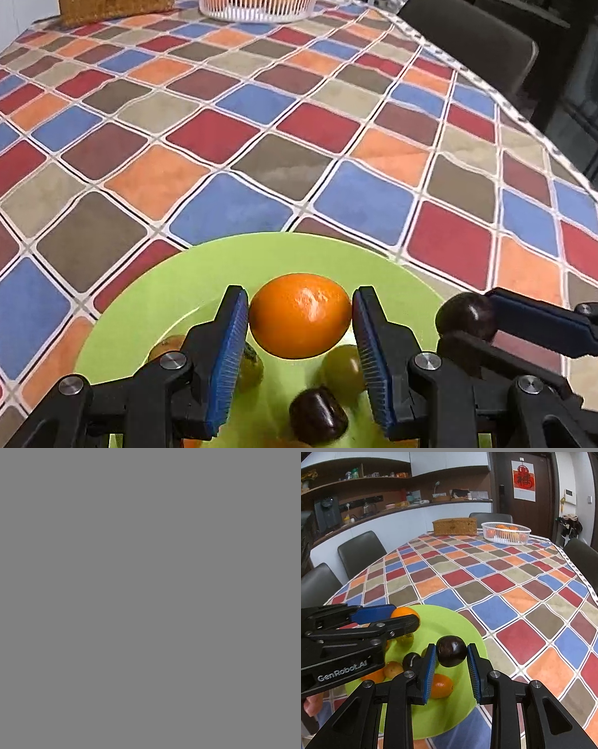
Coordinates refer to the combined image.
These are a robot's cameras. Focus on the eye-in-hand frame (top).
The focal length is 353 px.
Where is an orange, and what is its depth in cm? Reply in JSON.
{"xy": [300, 323], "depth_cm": 11.0}
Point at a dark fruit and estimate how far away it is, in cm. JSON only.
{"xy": [464, 317], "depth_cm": 11.7}
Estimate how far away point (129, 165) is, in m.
0.271
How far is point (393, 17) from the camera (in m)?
0.688
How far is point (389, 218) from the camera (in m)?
0.263
